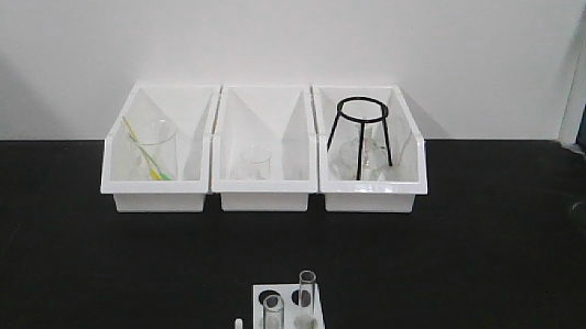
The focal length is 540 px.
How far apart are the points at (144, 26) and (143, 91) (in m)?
0.118
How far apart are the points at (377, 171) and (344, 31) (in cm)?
24.2
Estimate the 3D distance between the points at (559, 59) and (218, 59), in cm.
59.6
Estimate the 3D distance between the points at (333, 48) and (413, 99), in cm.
17.7
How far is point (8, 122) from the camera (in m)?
1.006
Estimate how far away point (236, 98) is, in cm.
96.7
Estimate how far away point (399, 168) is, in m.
0.902
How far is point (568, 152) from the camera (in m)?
0.982
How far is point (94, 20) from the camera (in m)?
0.919
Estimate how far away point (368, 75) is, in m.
0.959
